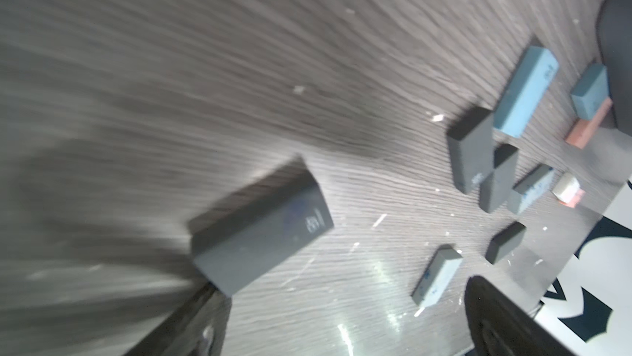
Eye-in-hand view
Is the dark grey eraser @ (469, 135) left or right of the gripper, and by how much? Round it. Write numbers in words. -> right six centimetres
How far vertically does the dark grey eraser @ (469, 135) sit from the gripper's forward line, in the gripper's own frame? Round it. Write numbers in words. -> up four centimetres
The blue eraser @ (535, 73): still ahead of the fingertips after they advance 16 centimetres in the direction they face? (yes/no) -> no
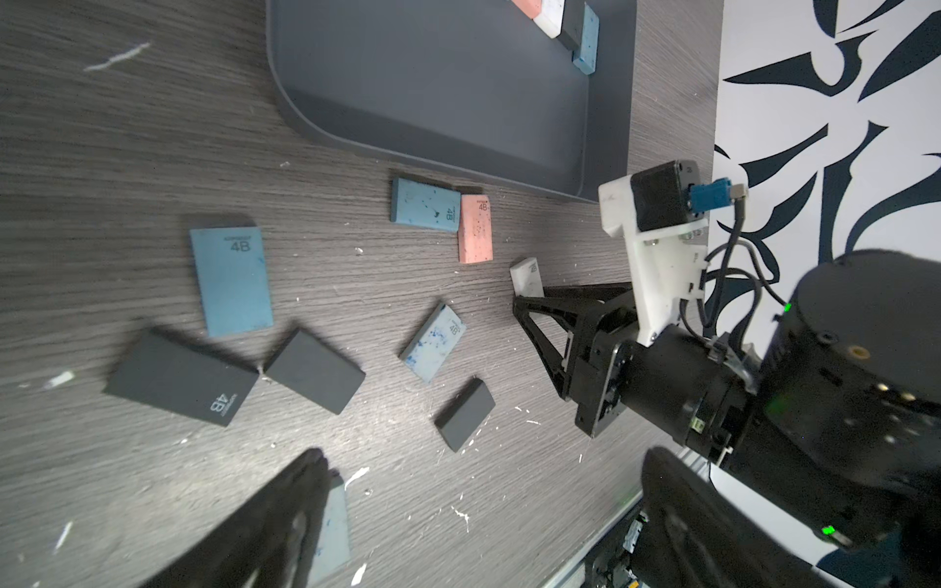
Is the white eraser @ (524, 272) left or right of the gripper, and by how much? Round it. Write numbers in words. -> right four centimetres
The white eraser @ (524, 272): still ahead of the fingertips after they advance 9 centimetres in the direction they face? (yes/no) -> yes
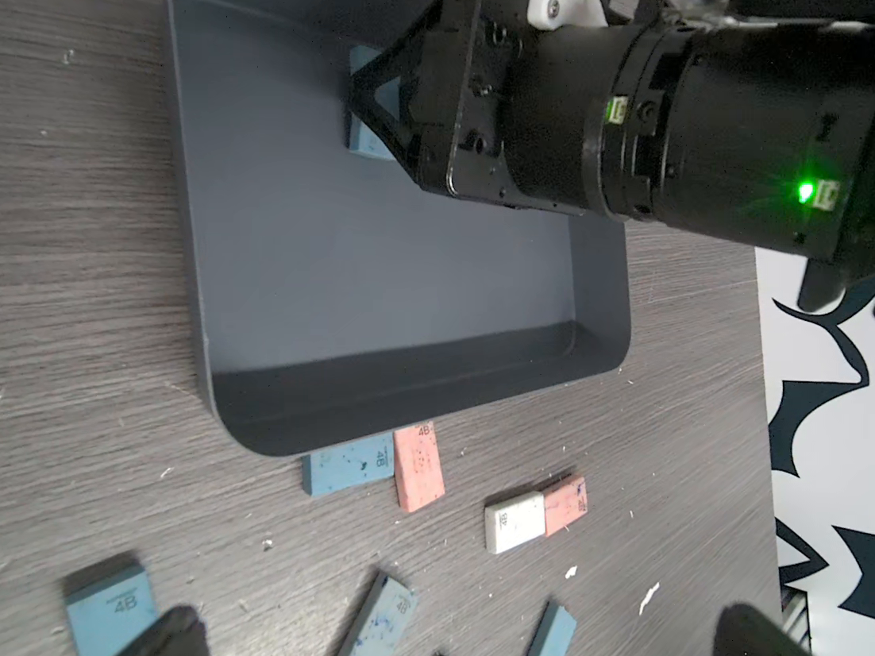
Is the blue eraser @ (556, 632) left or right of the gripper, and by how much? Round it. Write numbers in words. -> right seven centimetres
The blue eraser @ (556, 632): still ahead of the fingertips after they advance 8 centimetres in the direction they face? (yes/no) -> yes
